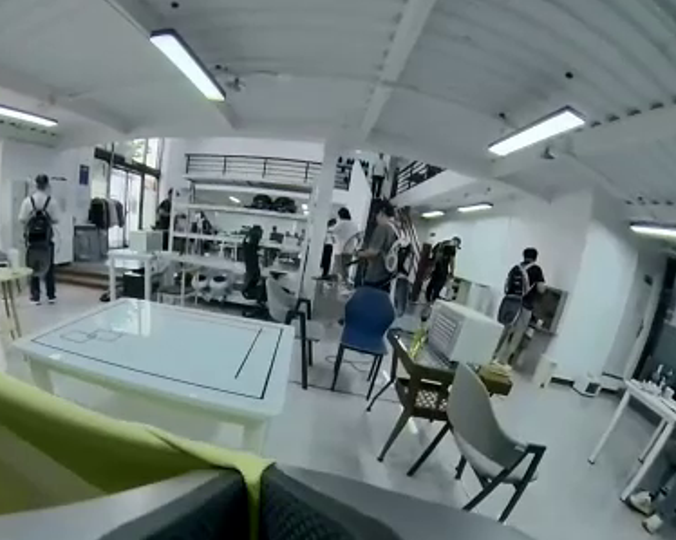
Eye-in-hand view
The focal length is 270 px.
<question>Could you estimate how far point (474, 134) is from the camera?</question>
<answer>4.33 meters.</answer>
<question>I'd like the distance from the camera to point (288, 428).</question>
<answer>About 1.84 meters from the camera.</answer>
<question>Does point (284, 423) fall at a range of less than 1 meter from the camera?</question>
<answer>No</answer>
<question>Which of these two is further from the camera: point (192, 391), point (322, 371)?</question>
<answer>point (322, 371)</answer>
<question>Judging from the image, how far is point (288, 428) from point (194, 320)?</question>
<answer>1.29 meters</answer>
